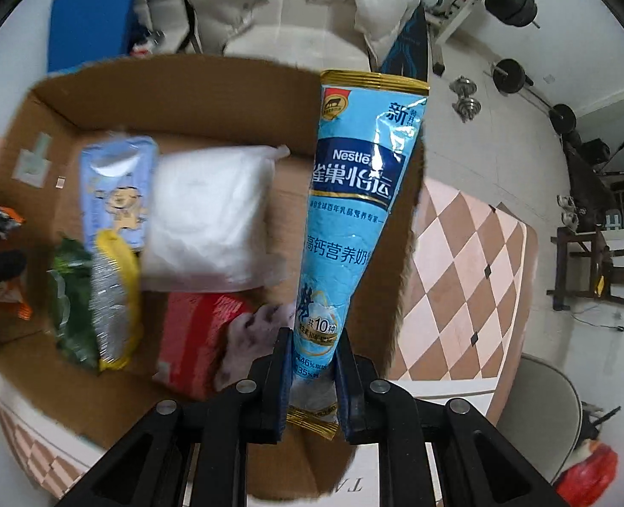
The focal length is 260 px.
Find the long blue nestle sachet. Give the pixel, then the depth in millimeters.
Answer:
(356, 217), 70 millimeters

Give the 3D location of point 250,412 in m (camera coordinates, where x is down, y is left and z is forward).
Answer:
(0.047, 0.018, 0.067)

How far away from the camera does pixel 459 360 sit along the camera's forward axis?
236 mm

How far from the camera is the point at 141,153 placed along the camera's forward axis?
161 millimetres

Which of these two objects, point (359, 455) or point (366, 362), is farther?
point (359, 455)

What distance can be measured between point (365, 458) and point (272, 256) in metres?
0.234

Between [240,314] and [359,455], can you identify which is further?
[359,455]

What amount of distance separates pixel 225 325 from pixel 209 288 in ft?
0.088

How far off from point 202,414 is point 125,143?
195mm

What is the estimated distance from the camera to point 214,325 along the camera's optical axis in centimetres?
16.3

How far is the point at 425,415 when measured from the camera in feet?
0.207

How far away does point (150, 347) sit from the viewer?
18.9 cm

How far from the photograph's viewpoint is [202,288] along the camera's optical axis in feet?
0.523

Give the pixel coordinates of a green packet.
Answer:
(70, 297)

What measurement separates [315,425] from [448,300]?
193 millimetres

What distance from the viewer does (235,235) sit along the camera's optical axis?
0.151 metres

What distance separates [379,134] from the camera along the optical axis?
6.2cm

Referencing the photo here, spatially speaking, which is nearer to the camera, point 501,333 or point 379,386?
point 379,386

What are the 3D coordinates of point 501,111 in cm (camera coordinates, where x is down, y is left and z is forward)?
(-88.1, -114.3, 111.5)
